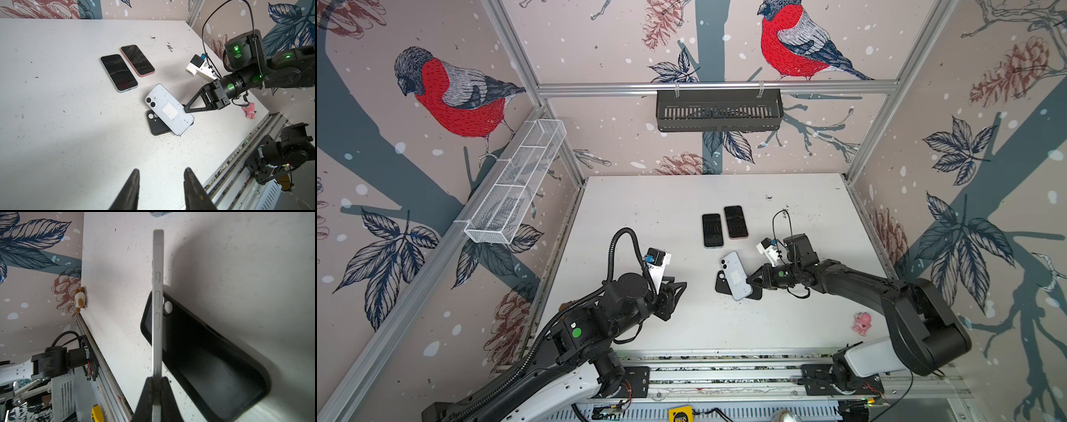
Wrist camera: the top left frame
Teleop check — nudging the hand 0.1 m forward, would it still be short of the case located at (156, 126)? Yes.
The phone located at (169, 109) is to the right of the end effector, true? Yes.
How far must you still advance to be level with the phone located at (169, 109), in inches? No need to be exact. Approximately 10 in.
